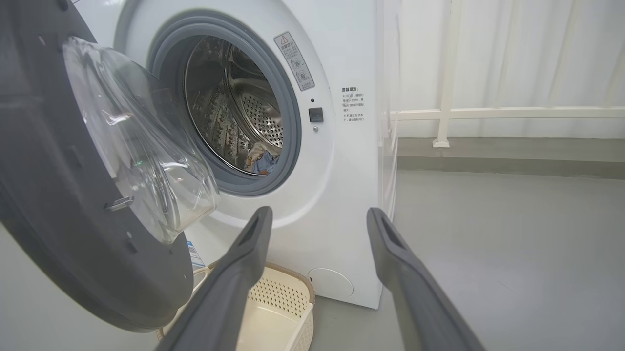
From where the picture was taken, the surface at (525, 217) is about 77.9cm away.
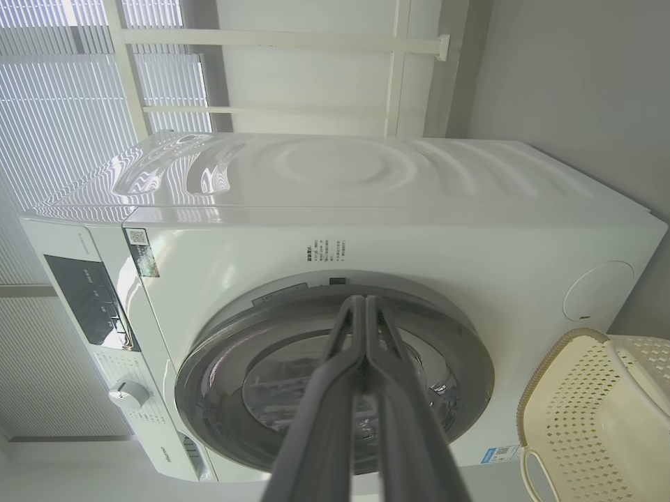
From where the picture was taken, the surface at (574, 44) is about 67.1cm away.
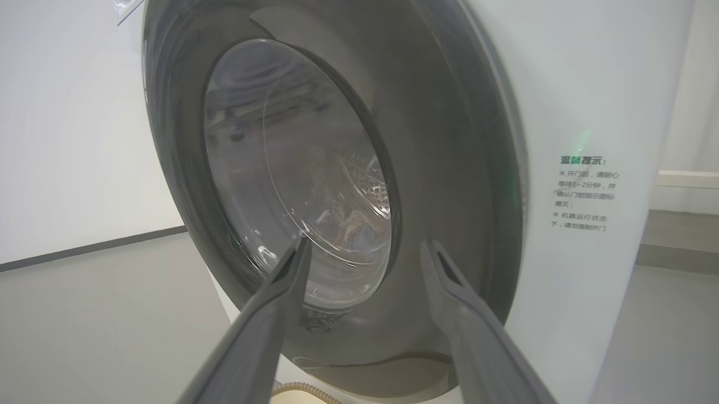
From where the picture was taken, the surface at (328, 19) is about 18.0cm away.
